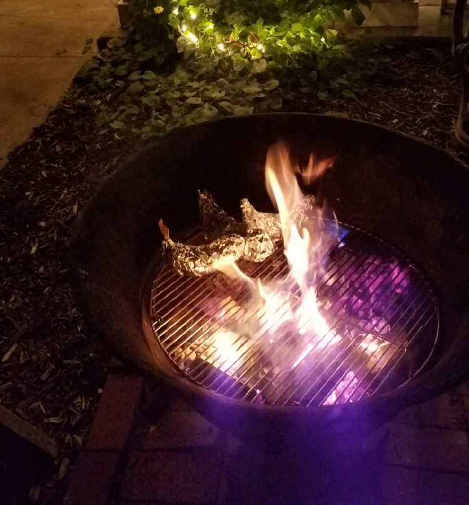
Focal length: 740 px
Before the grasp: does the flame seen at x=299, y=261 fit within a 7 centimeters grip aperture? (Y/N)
N
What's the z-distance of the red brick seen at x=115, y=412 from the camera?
approx. 118.5 centimeters
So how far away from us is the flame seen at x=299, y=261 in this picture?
approx. 122.0 centimeters
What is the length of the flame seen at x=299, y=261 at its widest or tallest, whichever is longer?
approx. 35.3 centimeters
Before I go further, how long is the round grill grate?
approx. 42.9 centimeters
